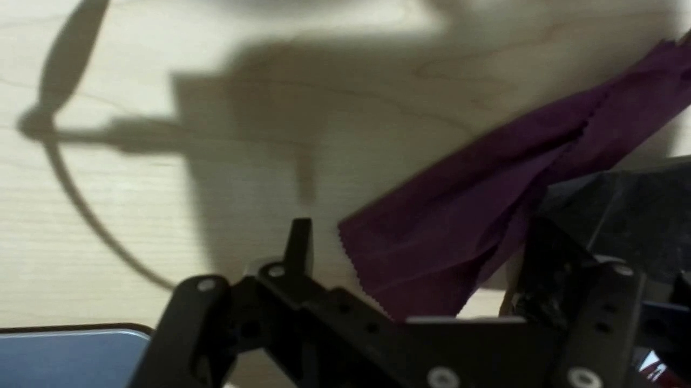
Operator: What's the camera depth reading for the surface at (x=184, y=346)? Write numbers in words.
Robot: nine centimetres
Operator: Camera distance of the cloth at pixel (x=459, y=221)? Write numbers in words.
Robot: eighteen centimetres
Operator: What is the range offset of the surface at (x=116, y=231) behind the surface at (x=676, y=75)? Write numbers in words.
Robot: three centimetres
